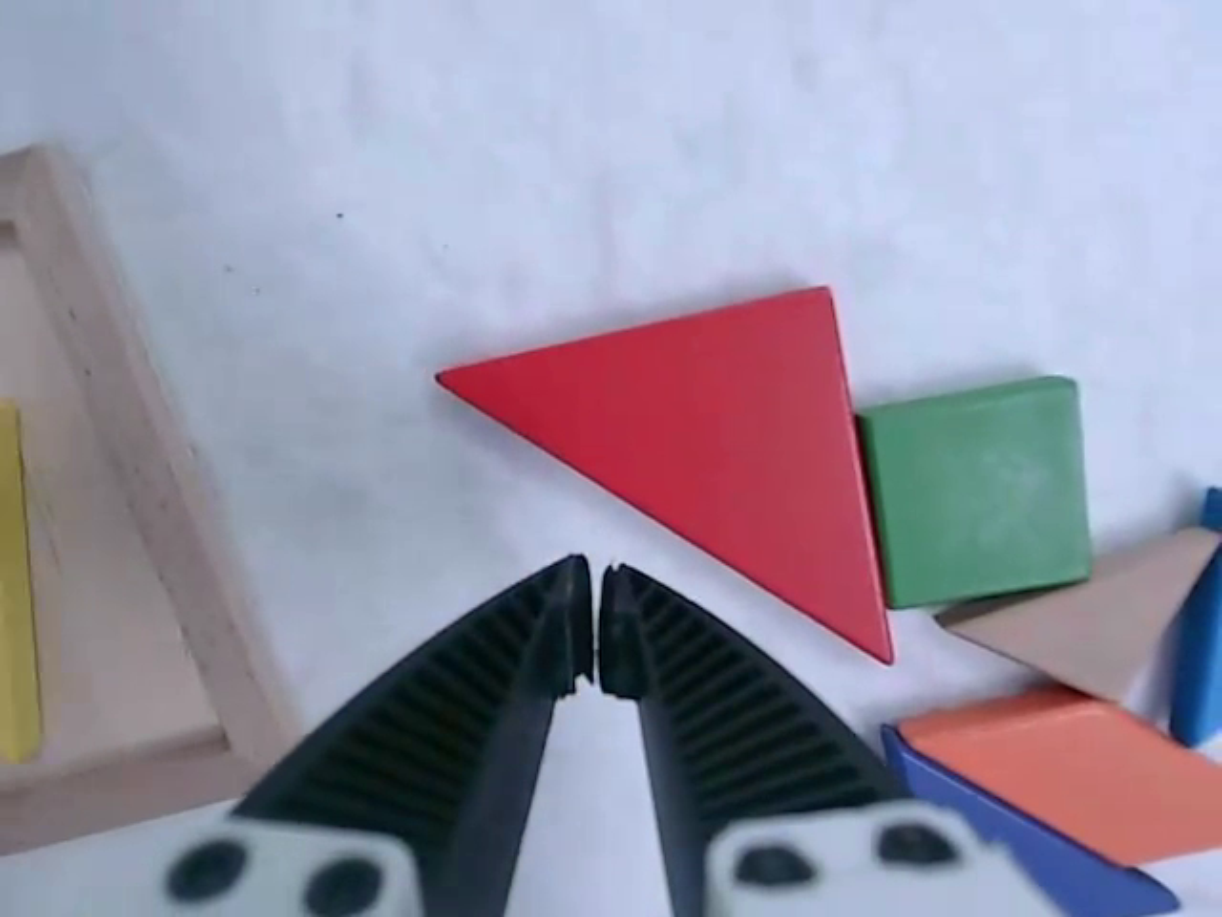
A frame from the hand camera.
Question: Planning a pinch grasp on the green square located at (974, 490): how wide is it? In mm, please. Tell me briefly.
Answer: About 37 mm across.

Question: Determine the distance from the green square located at (974, 490) to the bare bench located at (575, 115). In mm, please. Answer in a sentence.
Answer: That's roughly 98 mm.

